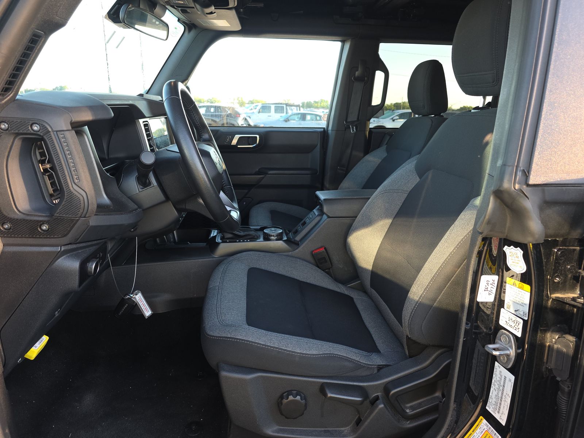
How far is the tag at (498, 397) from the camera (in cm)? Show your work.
Endpoints: (495, 362), (504, 425)
True size ≈ 11.1 cm
Apparent size = √((504 - 495)² + (425 - 362)²) = 64 px
Focal length ≈ 390 px
Distance = focal length × true size / apparent size = 390 × 11.1 / 64 = 67.6 cm
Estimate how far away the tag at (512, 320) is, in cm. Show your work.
Endpoints: (500, 308), (520, 336)
True size ≈ 5.6 cm
Apparent size = √((520 - 500)² + (336 - 308)²) = 34 px
Distance = focal length × true size / apparent size = 390 × 5.6 / 34 = 64.2 cm
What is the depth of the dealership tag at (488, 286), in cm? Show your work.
Endpoints: (489, 275), (485, 302)
True size ≈ 4.7 cm
Apparent size = √((489 - 485)² + (302 - 275)²) = 27 px
Distance = focal length × true size / apparent size = 390 × 4.7 / 27 = 67.9 cm
